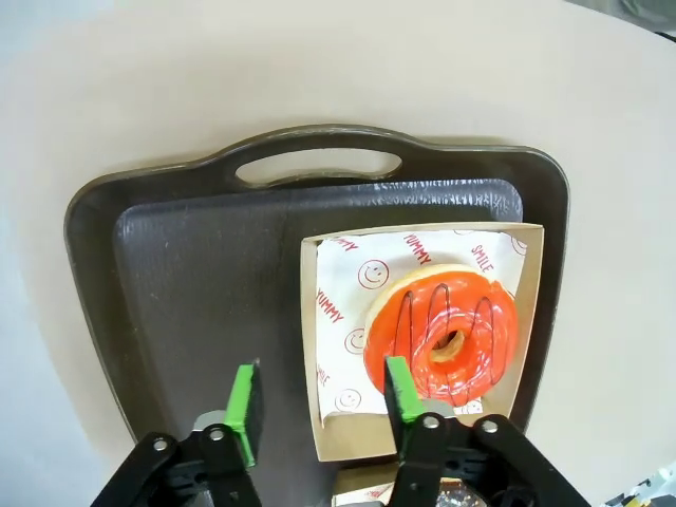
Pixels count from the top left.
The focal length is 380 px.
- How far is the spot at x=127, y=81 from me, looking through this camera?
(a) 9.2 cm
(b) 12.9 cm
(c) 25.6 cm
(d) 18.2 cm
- d
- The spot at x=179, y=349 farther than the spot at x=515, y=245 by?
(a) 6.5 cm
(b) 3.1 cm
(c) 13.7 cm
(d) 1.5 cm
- b
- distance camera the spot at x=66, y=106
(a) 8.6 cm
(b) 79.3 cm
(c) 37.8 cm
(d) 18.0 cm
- d
